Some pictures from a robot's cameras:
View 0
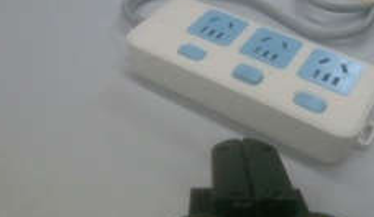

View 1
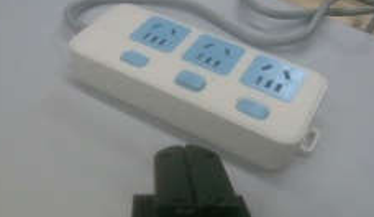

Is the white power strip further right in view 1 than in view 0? no
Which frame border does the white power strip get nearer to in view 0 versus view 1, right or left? right
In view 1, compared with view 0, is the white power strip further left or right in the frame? left
